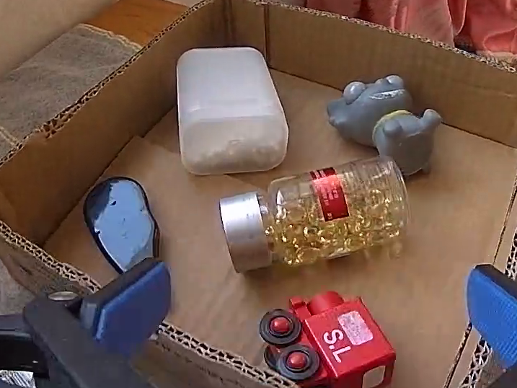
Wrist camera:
3D dist the white bottle at (231, 120) to the cardboard box at (472, 208): 15.5 cm
true width of the white bottle at (231, 120): 6.2 cm
further back: the red toy train at (328, 345) or the cardboard box at (472, 208): the cardboard box
